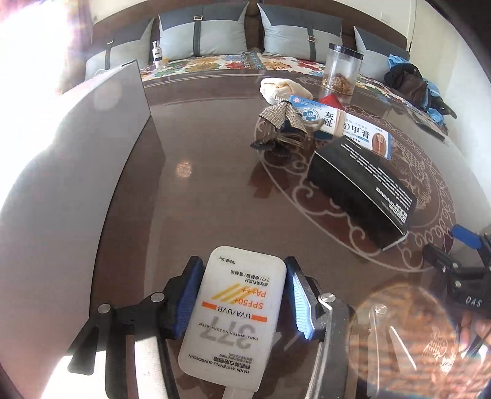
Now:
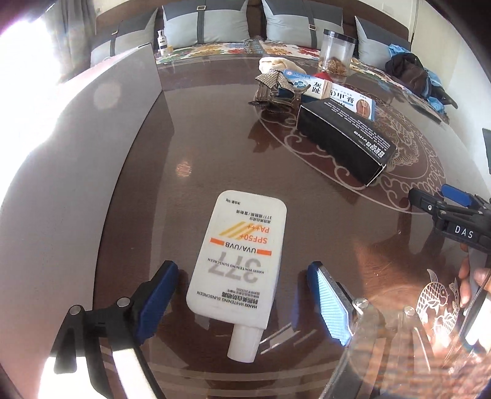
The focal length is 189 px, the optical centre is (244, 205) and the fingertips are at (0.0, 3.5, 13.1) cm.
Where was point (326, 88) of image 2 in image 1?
[339, 120]
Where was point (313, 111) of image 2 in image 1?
[330, 160]
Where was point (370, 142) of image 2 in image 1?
[393, 202]
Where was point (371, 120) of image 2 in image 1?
[387, 159]
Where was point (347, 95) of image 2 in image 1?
[362, 128]
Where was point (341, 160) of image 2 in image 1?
[357, 219]
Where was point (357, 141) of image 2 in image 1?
[380, 203]
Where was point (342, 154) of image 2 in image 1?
[360, 214]
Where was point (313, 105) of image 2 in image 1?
[328, 149]
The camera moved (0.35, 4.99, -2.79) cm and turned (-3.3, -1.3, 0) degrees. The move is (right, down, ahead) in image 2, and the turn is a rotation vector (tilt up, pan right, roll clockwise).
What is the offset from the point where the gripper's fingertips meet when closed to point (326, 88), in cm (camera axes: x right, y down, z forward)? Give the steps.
In image 1: (339, 120)
Lens distortion: too large to triangulate
Estimated depth ≈ 20.6 cm
Right of the camera ≈ 11.3 cm
Down from the camera ≈ -16.1 cm
Offset = (right, down, depth) − fingertips = (11.3, -16.1, 20.6) − (0.0, 3.5, 13.1) = (11.3, -19.6, 7.5) cm
Between the fingers? no
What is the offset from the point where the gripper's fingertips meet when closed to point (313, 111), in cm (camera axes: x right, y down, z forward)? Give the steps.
In image 1: (330, 160)
Lens distortion: too large to triangulate
Estimated depth ≈ 16.5 cm
Right of the camera ≈ 7.0 cm
Down from the camera ≈ -9.5 cm
Offset = (right, down, depth) − fingertips = (7.0, -9.5, 16.5) − (0.0, 3.5, 13.1) = (7.0, -13.0, 3.4) cm
Between the fingers? no
